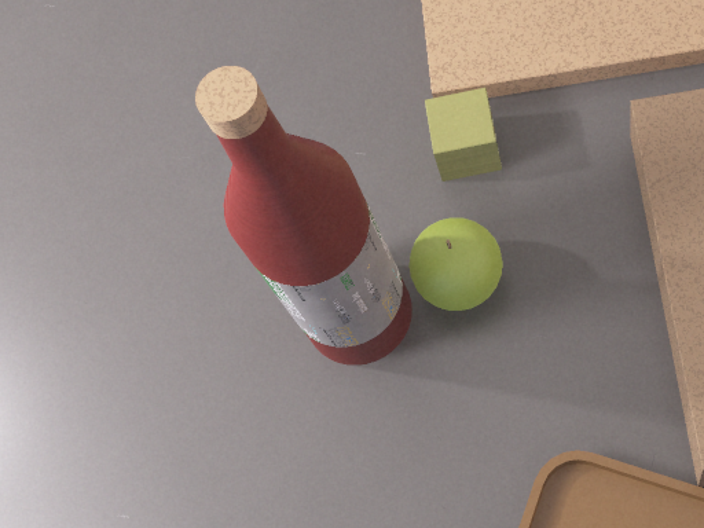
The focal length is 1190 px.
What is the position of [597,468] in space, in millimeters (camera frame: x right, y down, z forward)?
(157, 131, 754)

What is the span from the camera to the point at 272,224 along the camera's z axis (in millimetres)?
633

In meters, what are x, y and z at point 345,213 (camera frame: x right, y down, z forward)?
(-0.003, -0.027, 0.649)

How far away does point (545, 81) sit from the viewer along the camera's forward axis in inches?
33.89

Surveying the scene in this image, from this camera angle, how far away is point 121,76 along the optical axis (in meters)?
0.953

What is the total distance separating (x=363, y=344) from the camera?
2.571 ft

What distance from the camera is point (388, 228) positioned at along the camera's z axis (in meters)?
0.853

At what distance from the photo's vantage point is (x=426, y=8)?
89.4cm

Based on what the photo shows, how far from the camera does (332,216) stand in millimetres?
642

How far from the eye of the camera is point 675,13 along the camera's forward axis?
84.9cm
